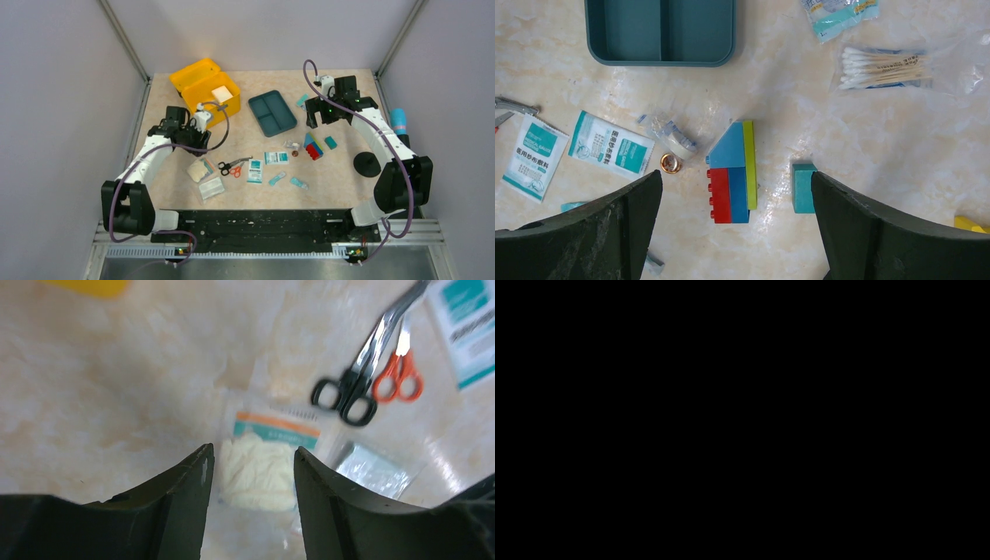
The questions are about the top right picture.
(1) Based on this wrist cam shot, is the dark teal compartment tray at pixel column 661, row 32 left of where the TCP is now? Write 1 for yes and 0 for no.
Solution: 1
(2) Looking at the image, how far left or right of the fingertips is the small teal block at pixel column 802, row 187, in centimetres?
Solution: Roughly 6.9 centimetres right for the small teal block at pixel column 802, row 187.
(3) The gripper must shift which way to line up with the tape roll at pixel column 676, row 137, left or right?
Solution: Should be left.
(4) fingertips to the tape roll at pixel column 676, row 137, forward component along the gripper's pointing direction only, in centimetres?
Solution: Close to 10.3 centimetres.
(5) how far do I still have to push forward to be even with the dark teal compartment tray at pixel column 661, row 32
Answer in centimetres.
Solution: Roughly 18.2 centimetres ahead of the tips.
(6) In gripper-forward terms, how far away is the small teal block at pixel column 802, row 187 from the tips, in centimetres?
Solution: 5.9 centimetres ahead.
